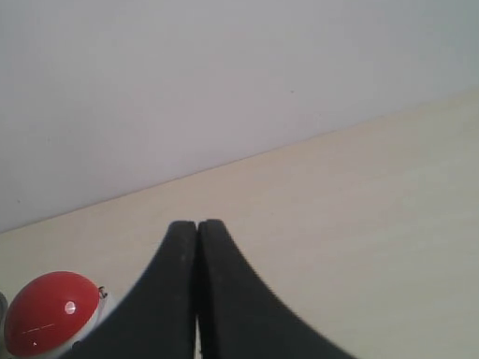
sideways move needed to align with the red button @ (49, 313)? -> 0.124 m to the left
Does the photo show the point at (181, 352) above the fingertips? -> no
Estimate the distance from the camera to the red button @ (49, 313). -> 0.407 m
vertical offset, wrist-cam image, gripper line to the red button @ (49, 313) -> 0.223 m down
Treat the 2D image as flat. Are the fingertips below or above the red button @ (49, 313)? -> above
